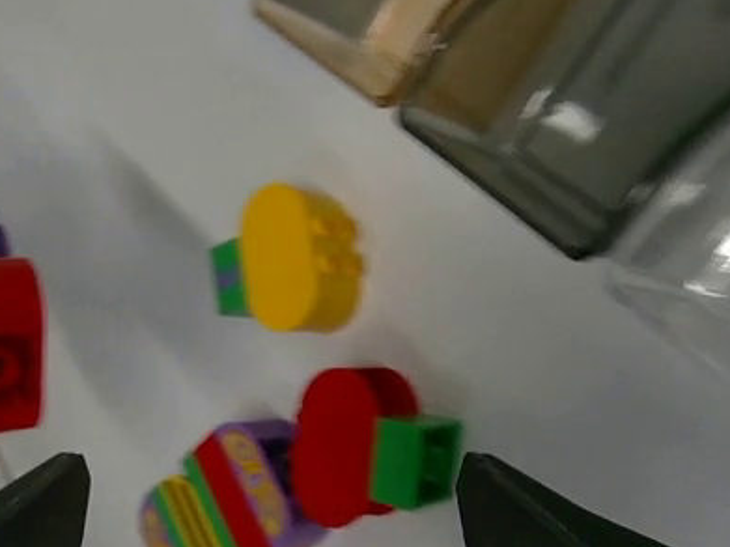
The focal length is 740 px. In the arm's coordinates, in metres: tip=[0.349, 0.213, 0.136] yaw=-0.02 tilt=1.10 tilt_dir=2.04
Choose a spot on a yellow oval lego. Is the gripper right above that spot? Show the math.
Yellow oval lego: at (303, 266)
Where the gripper would land: (562, 437)
Gap right in the picture ≈ -0.090 m
Gap up in the picture ≈ 0.068 m
Picture right, in the arm's axes = (cos(yaw), sin(yaw)) = (cos(-0.02), sin(-0.02)) = (1.000, -0.020)
Picture up, in the arm's axes = (-sin(yaw), cos(yaw)) = (0.020, 1.000)
Move = gap right × picture right + gap up × picture up = -0.090 × (1.000, -0.020) + 0.068 × (0.020, 1.000) = (-0.089, 0.070) m
New position = tip + move = (0.349, 0.213) + (-0.089, 0.070) = (0.260, 0.283) m
Distance to move = √((-0.089)² + 0.070²) = 0.113 m
Lined up (within 0.02 m)? 0.113 ≥ 0.02, so no
